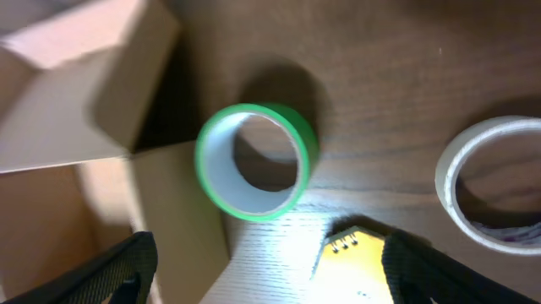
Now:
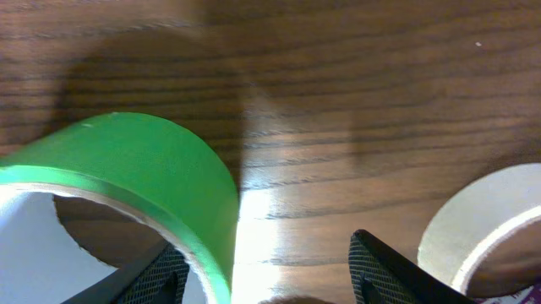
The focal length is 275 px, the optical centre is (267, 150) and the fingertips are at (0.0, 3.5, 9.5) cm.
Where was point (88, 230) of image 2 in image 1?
[244, 165]
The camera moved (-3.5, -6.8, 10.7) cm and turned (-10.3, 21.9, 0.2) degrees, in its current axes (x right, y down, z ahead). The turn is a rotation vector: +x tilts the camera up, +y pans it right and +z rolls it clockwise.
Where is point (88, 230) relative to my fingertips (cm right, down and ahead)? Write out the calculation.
Match in image 1: (244, 165)
Lens distortion: small
Without the rotation = (244, 165) rotated by (10.3, -21.9, -0.2) degrees = (128, 114)
Parallax in y = 114 - 230 = -116 px
Pixels from centre = 114 - 150 = -36 px
Depth = (focal length · move down - pixels from centre · move ahead) / parallax = (275 · (-6.8) - (-36) · 10.7) / (-116) = (-1870 - (-385.2)) / (-116) = -1484.8 / (-116) = 12.8 cm
Right of the camera ≈ -8.5 cm
Down from the camera ≈ 3.8 cm
Offset = (right, down, depth) - fingertips = (-8.5, 3.8, 12.8) - (0.0, 3.5, 9.5) = (-8.5, 0.3, 3.3) cm
Between the fingers? no
